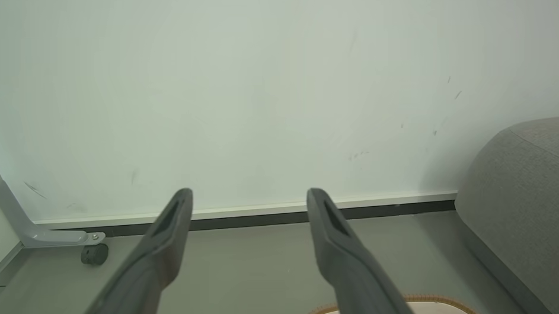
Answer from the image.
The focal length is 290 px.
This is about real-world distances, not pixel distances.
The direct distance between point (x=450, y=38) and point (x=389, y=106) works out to 7 in.
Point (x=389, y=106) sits 27 in from the camera.
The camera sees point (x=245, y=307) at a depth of 22 in.
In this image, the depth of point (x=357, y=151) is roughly 29 in.
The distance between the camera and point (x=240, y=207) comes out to 29 in.
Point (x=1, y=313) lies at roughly 20 in from the camera.
